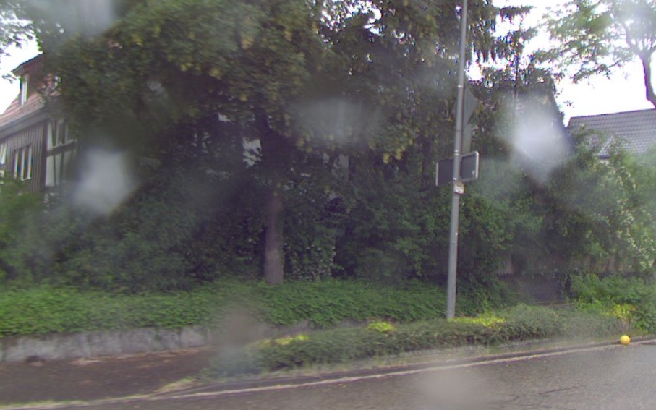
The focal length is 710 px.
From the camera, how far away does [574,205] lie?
17351 millimetres

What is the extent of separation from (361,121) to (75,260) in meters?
5.50

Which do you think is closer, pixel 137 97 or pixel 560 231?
pixel 137 97

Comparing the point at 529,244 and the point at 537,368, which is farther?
the point at 529,244

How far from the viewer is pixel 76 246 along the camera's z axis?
39.4 ft

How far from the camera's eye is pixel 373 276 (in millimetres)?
15950

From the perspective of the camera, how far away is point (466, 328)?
12.0 metres

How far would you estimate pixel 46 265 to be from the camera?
12489 millimetres

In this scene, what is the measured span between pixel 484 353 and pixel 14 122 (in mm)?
15509

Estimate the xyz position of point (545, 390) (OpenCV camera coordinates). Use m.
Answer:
(2.64, 2.17, 8.60)

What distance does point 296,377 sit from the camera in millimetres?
9687

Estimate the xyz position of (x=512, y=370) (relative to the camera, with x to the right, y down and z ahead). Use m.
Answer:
(2.62, 2.27, 10.09)

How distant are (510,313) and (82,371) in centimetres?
749

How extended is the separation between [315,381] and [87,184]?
5.10 m

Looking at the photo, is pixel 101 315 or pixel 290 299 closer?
pixel 101 315

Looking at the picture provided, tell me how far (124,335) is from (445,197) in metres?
8.13

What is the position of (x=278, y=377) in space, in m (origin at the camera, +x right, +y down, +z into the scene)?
(-0.68, 2.24, 9.51)

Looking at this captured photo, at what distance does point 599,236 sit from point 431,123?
741cm

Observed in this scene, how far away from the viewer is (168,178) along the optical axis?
12.2 m

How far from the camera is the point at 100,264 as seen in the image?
12051 mm

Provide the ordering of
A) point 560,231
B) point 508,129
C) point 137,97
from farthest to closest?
point 560,231, point 508,129, point 137,97

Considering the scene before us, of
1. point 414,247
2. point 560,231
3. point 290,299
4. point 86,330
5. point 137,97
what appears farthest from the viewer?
point 560,231

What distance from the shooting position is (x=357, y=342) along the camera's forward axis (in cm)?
1058
